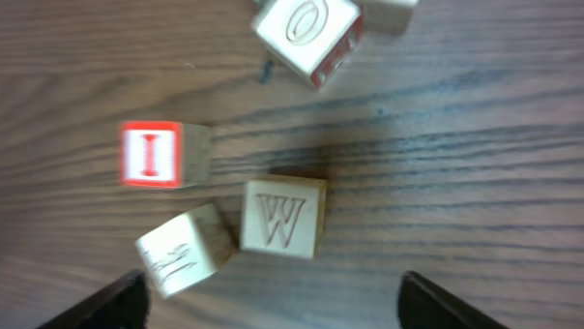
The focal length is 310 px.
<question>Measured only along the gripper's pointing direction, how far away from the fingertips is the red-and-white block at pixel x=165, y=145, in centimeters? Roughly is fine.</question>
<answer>6cm</answer>
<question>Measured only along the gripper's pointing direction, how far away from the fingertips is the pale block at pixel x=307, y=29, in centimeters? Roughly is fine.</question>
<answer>6cm</answer>
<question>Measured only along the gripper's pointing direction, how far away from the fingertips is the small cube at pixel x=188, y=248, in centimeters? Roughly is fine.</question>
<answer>4cm</answer>
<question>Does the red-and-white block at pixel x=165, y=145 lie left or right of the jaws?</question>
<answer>left</answer>
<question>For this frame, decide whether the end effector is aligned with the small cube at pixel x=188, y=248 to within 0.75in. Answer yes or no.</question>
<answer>no</answer>
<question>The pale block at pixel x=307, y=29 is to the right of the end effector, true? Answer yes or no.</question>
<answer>yes</answer>
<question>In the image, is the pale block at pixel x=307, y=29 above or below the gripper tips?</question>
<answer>above</answer>
